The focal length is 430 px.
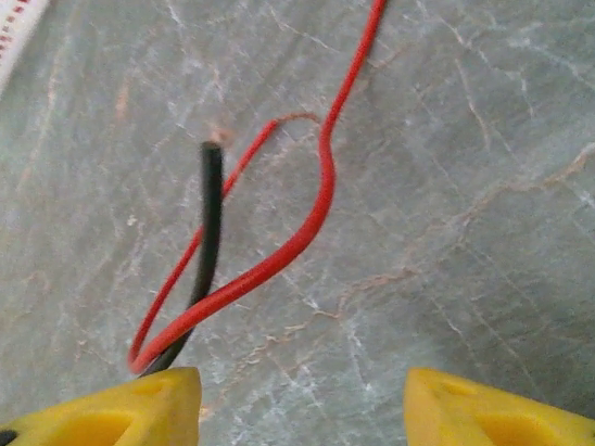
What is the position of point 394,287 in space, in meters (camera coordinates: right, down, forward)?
(0.028, 0.019, 0.122)

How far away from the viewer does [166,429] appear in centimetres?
7.2

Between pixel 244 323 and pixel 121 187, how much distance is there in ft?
0.392

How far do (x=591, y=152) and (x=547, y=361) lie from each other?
1.89 inches

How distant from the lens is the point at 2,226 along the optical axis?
38.3cm

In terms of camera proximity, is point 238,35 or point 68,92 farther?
point 68,92

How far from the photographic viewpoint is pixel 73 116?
28.1 centimetres

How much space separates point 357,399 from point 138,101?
182 millimetres

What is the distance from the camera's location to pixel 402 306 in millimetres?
120

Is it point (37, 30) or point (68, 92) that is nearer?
point (68, 92)

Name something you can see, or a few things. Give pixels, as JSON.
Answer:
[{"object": "shared red cable", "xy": [328, 178]}]

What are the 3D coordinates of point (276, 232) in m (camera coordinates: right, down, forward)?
(-0.008, 0.004, 0.154)

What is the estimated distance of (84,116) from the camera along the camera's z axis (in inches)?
10.63

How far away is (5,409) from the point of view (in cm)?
36.5

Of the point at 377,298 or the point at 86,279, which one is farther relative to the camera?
the point at 86,279

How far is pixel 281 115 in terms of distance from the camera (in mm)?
154

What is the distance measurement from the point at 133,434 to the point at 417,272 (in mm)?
81

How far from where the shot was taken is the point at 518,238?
3.96 inches
